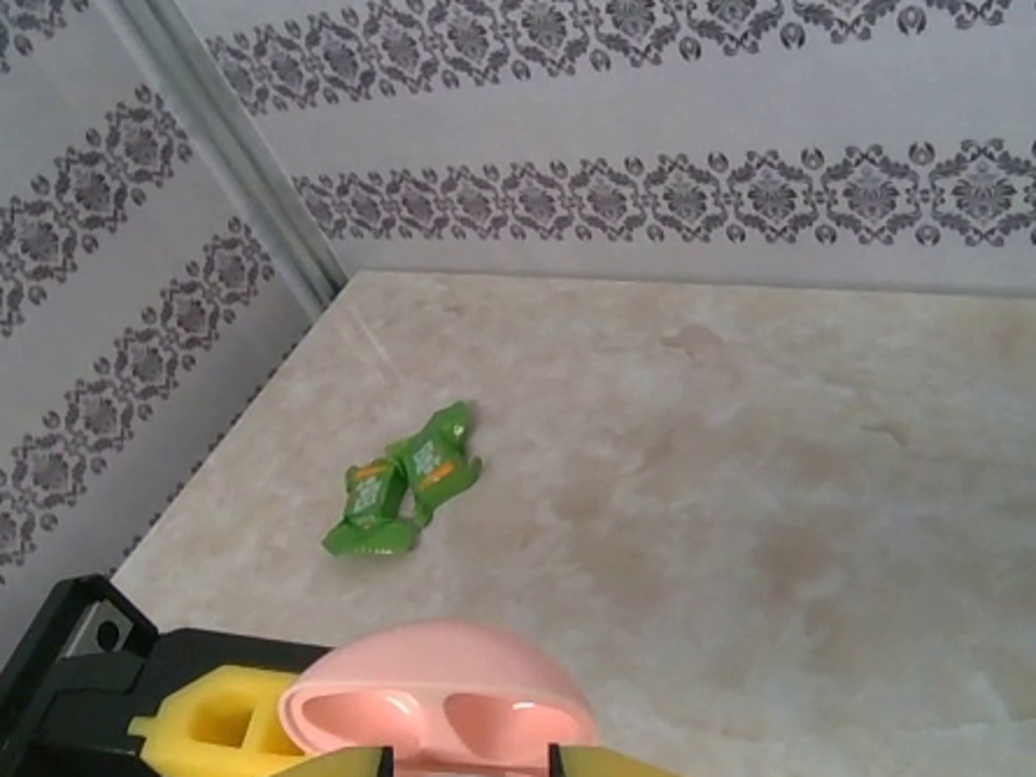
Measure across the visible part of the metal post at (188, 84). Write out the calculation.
Physical size: about 5.0 cm
Endpoints: (166, 100), (216, 66)
Apparent size = sqrt((216 - 166)^2 + (100 - 66)^2) = 60 px
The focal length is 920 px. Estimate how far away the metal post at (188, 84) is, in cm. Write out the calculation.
Depth = focal length * physical size / apparent size = 920 * 5.0 / 60 = 76.7 cm
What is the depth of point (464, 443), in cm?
64.2
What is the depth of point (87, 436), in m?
0.74
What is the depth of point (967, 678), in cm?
40.8
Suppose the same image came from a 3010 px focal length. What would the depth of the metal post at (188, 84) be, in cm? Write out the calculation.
Depth = focal length * physical size / apparent size = 3010 * 5.0 / 60 = 250.8 cm
